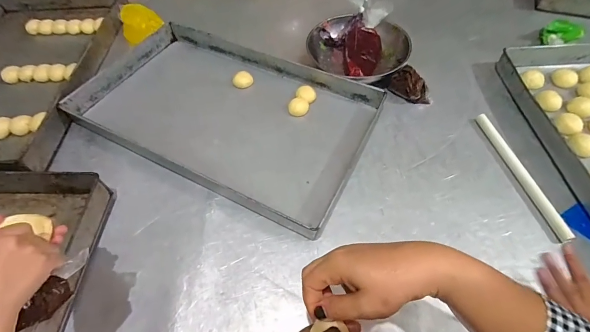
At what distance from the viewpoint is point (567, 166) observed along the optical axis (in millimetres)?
582

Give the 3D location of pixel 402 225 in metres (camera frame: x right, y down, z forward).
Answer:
(0.190, 0.105, 0.559)

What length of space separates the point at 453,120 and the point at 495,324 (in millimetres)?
538

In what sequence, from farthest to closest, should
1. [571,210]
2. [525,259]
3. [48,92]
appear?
[48,92] → [571,210] → [525,259]

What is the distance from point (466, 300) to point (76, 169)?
2.318 ft

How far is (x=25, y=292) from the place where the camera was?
30.5cm

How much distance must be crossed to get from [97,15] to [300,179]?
86.2 cm

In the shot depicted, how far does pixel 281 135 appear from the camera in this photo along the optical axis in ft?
2.257

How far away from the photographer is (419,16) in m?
0.805

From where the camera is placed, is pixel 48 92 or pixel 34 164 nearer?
pixel 34 164

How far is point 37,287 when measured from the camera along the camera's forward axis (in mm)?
317

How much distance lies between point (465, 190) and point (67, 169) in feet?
2.583

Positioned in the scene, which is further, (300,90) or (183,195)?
(300,90)

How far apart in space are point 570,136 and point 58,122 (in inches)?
42.83

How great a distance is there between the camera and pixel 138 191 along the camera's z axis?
61.4 cm

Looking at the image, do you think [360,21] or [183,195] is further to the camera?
[360,21]

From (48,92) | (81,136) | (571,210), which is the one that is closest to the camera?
(571,210)

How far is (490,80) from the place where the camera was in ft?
2.511

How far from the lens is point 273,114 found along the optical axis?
0.726 m

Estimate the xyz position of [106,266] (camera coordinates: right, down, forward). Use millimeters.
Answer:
(-315, 167, 528)

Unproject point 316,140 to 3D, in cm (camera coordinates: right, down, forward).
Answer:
(4.6, -5.5, 67.6)

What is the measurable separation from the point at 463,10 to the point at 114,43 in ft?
3.242

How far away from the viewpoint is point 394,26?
796mm
